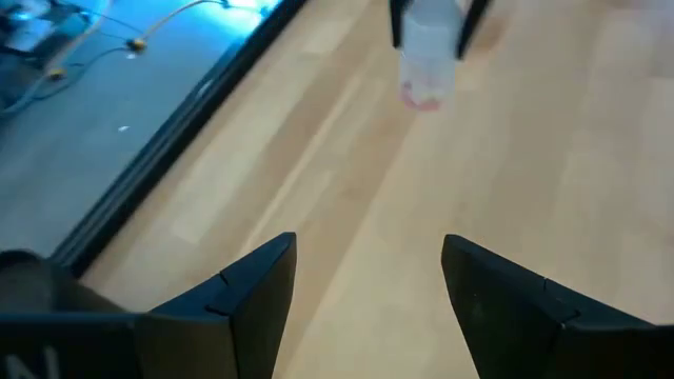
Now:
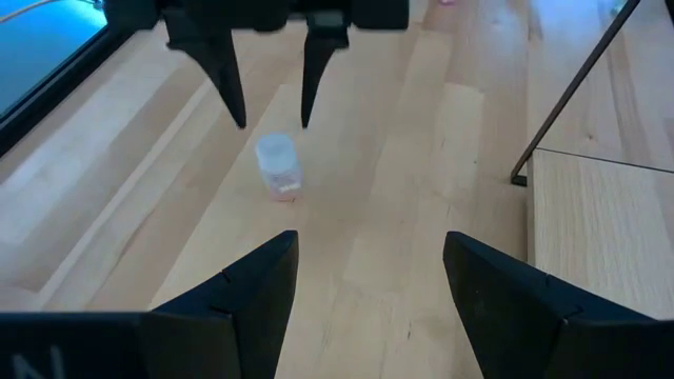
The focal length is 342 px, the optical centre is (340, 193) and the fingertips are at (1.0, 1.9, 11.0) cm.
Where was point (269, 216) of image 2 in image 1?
[430, 237]
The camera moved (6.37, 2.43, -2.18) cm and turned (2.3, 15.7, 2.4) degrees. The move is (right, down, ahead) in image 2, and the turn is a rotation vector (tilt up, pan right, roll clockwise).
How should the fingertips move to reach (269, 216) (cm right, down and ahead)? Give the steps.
In image 1: (430, 237)
Lens distortion: small
Without the rotation = (430, 237) rotated by (-2.3, -15.7, -2.4) degrees = (337, 248)
Disparity in x = 337 - 269 = 68 px
Pixels from centre = 337 - 340 = -3 px
Depth = (focal length × move right - pixels from centre × move ahead) / disparity = (342 × 6.37 - (-3) × (-2.18)) / 68 = (2178.54 - 6.54) / 68 = 2172 / 68 = 31.9 cm
Right of the camera = (x - centre x) × depth / focal length = (269 - 340) × 31.9 / 342 = -6.6 cm
Down from the camera = (y - centre y) × depth / focal length = (216 - 193) × 31.9 / 342 = 2.1 cm
From the fingertips = (right, down, depth) - fingertips = (-6.6, 2.1, 31.9) - (1.0, 1.9, 11.0) = (-7.6, 0.2, 20.9) cm
Between the fingers? no
